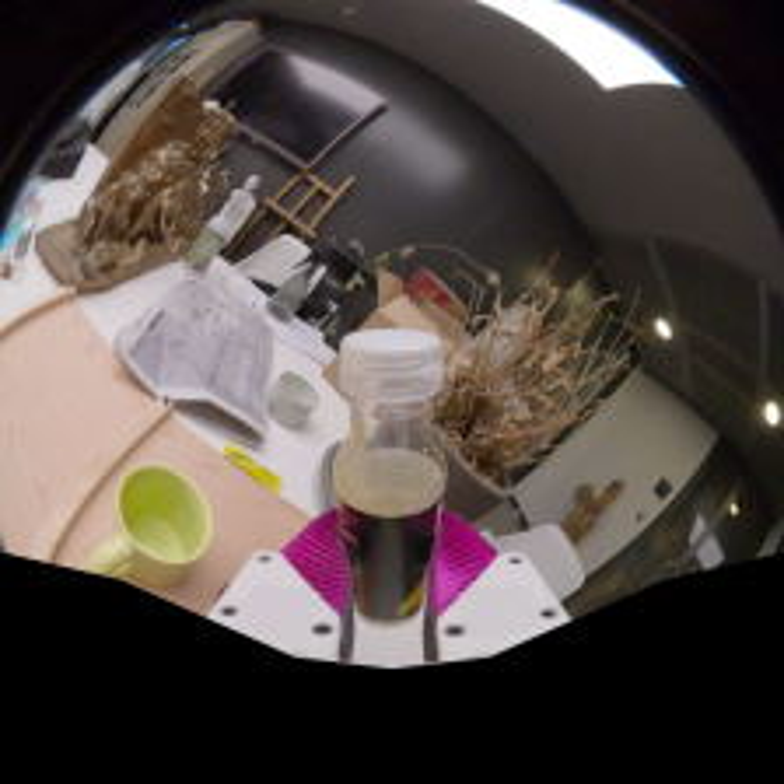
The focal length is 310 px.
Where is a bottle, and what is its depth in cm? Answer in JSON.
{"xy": [390, 470], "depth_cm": 9.8}
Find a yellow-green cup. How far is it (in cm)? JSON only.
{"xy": [166, 519], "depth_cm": 19.4}
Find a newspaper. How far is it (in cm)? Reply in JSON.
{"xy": [194, 344], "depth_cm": 42.2}
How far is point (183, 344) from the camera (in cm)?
40.2
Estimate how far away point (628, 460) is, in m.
2.75
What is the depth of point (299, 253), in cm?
152.7
